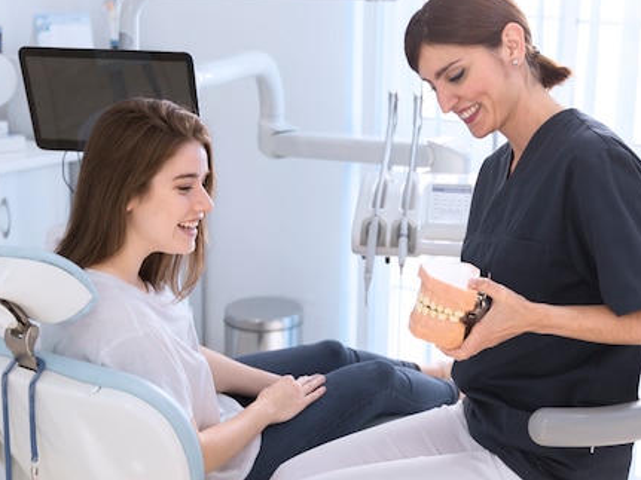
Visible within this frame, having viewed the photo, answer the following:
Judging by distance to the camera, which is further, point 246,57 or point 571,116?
point 246,57

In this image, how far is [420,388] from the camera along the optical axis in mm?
1923

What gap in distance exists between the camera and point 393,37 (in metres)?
2.90

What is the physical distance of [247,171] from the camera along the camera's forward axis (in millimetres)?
3254

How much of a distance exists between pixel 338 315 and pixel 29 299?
1856mm

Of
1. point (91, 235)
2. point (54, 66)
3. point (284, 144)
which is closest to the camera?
point (91, 235)

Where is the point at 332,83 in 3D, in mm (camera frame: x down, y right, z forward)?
(-426, 32, 3046)

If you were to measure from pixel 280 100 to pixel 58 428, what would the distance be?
1.29 metres

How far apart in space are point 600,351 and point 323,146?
112cm

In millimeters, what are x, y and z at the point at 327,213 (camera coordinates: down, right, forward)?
(-76, 21, 3158)

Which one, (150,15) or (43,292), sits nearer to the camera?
(43,292)

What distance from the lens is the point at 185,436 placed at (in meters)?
1.43

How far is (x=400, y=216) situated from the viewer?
2.13m

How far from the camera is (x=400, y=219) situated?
2.13m

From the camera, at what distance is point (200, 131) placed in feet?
5.75

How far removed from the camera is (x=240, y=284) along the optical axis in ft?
11.1

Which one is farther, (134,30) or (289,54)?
(289,54)

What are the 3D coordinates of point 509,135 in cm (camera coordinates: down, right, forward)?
(-15, 28, 164)

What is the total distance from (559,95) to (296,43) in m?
0.81

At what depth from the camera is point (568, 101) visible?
8.56ft

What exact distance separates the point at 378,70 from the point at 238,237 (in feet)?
2.32

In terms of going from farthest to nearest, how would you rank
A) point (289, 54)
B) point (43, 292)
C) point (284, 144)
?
1. point (289, 54)
2. point (284, 144)
3. point (43, 292)

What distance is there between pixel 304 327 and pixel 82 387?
1872 millimetres
